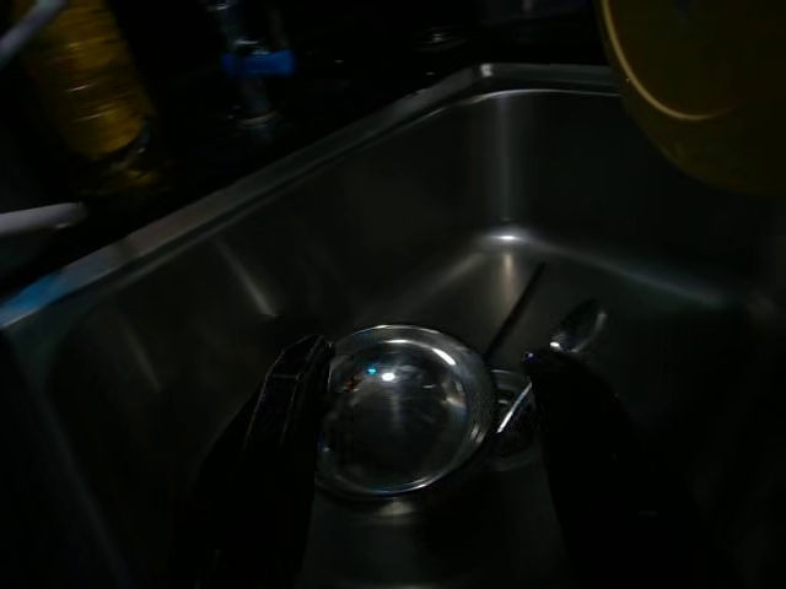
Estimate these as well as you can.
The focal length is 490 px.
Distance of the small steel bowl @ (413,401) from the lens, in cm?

41.6

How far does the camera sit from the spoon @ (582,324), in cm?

44.2

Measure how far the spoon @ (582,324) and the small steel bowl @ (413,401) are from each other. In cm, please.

16.9

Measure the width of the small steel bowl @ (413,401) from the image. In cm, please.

13.4

